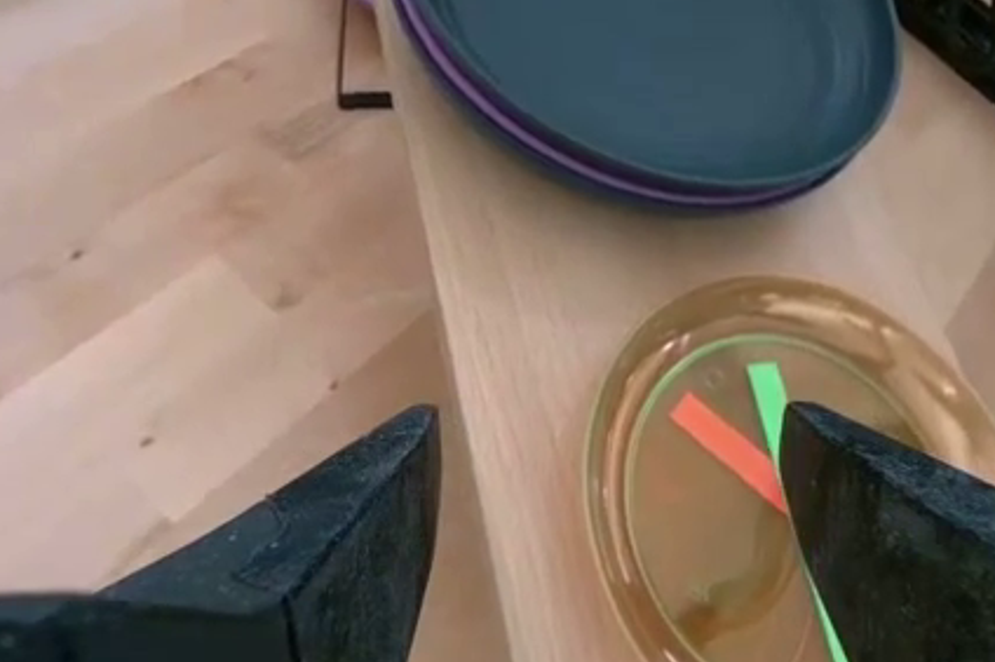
For the fingers to point right at the dark teal plate seen at (639,17), the wrist-cam view says move up.
For the fingers to point right at the purple plate seen at (493,111), the wrist-cam view says move up.
Horizontally, the purple plate seen at (493,111) is offset from the gripper to the left.
The TCP must translate sideways to align with the dark teal plate seen at (639,17), by 24 mm to the right.
